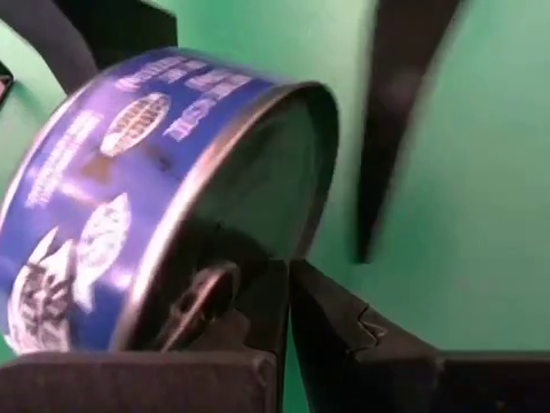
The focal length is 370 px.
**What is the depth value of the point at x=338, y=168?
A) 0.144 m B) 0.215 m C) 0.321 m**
A) 0.144 m

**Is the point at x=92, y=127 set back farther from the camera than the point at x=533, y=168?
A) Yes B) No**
B) No

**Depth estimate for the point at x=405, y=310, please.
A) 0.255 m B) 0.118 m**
B) 0.118 m

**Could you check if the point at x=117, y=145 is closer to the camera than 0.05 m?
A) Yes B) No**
B) No

